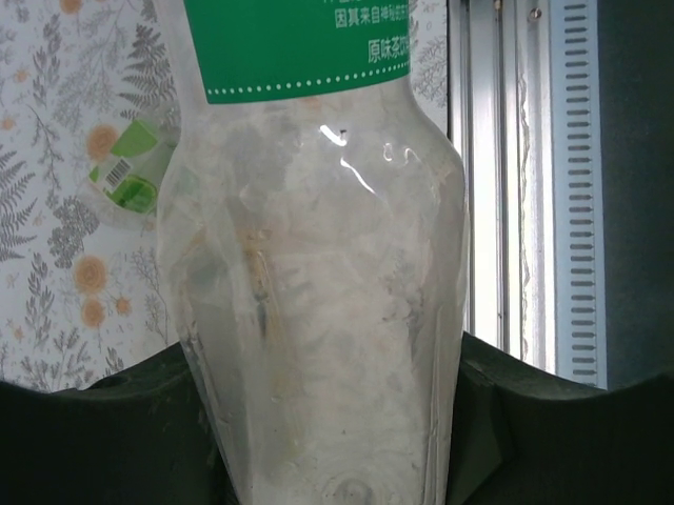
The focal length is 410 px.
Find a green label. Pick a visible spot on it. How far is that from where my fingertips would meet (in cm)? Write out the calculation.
Where the fingertips would meet: pixel (336, 305), depth ~ 14.9 cm
Green label: pixel (263, 49), depth ~ 5.4 cm
Forward = object depth - fingertip depth = 5.4 - 14.9 = -9.5 cm
Right of the fingertips ~ -1.0 cm
Down from the fingertips ~ -4.6 cm
Total distance = sqrt(forward**2 + right**2 + down**2) = sqrt((-9.5)**2 + (-1.0)**2 + (-4.6)**2) = 10.6 cm
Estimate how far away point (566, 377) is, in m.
0.360
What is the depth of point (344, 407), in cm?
7.2
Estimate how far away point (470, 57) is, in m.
0.389
